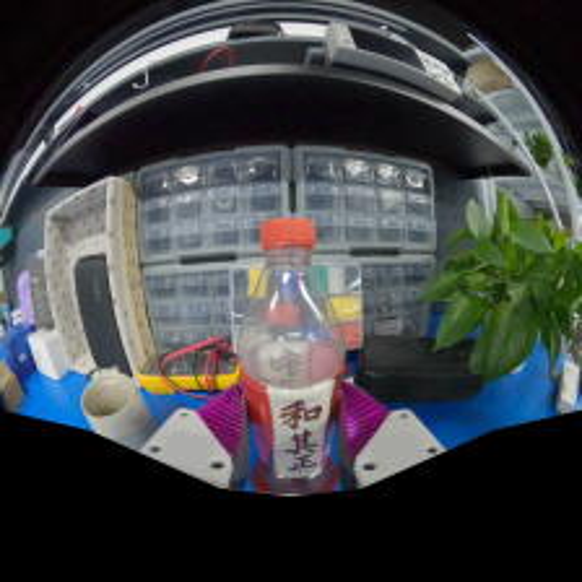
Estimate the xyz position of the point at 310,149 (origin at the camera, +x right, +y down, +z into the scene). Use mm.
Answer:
(29, -225, 314)

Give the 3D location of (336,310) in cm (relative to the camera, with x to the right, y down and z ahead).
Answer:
(6.3, 3.0, 32.3)

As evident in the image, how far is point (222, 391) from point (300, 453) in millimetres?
217

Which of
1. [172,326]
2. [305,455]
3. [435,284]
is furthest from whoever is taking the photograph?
[172,326]

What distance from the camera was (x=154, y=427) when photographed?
15.6cm

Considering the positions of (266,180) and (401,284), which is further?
(401,284)

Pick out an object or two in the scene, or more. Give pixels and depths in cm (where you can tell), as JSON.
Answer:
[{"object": "pale cylindrical cup", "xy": [115, 404], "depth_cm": 15.8}, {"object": "white box-shaped appliance", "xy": [97, 271]}, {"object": "blue worktop", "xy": [468, 411]}, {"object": "green leafy plant", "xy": [507, 281]}, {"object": "clear plastic bottle", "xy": [294, 365]}]

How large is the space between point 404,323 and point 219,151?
0.448 meters

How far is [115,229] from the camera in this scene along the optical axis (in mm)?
242

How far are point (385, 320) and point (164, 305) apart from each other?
398 millimetres

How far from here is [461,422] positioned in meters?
0.194

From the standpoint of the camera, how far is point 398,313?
0.392 m

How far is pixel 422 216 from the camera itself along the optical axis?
359 millimetres

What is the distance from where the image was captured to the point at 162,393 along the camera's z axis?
28.2 centimetres

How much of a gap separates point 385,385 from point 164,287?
1.217 feet

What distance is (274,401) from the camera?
0.097m

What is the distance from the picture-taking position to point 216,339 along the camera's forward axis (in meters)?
0.347

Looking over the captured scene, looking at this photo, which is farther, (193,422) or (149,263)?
(149,263)
